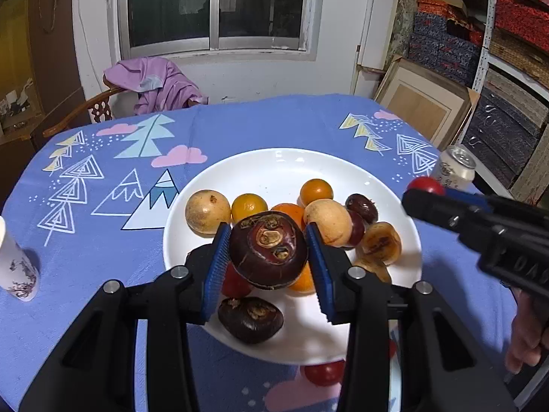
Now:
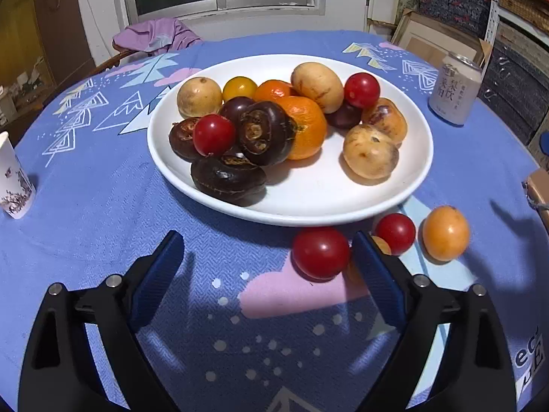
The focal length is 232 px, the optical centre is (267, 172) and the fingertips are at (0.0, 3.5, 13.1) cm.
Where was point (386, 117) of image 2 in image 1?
[385, 248]
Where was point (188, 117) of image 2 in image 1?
[199, 233]
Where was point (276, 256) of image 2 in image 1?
[289, 369]
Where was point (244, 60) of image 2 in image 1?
[249, 157]
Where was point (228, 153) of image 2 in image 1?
[249, 298]
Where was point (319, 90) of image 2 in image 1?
[331, 237]
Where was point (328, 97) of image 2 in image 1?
[339, 241]
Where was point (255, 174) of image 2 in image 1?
[275, 322]
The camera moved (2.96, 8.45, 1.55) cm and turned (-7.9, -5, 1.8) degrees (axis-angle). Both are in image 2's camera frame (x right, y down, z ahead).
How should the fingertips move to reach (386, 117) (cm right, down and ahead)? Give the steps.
Match in image 1: (385, 248)
Lens distortion: too large to triangulate
Estimated depth ≈ 16.4 cm
Right of the camera ≈ 9.5 cm
Down from the camera ≈ -4.4 cm
Offset = (right, down, depth) - fingertips = (9.5, -4.4, 16.4) - (0.0, 3.5, 13.1) = (9.5, -7.9, 3.3) cm
If I closed now, would that point be between the fingertips? no
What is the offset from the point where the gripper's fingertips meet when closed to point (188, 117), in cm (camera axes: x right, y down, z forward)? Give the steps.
Match in image 1: (199, 233)
Lens distortion: too large to triangulate
Estimated depth ≈ 22.0 cm
Right of the camera ≈ -8.0 cm
Down from the camera ≈ -5.6 cm
Offset = (right, down, depth) - fingertips = (-8.0, -5.6, 22.0) - (0.0, 3.5, 13.1) = (-8.0, -9.1, 8.9) cm
If I closed now, would that point be between the fingertips? no
